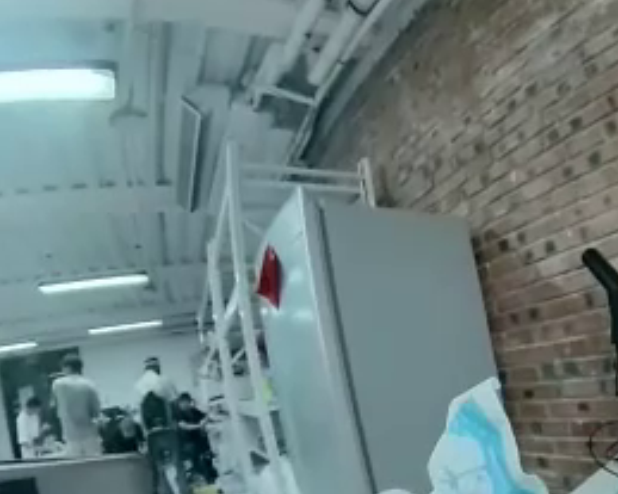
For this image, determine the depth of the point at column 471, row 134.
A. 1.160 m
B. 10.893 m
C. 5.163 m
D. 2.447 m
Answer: A.
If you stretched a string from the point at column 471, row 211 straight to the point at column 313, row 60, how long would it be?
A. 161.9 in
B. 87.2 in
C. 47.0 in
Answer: C.
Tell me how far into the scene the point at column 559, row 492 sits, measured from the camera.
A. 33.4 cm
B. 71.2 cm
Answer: B.
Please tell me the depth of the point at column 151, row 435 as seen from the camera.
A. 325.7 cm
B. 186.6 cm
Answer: A.
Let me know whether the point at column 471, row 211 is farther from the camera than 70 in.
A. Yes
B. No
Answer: B.
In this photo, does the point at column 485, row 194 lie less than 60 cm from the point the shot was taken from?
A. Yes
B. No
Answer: B.
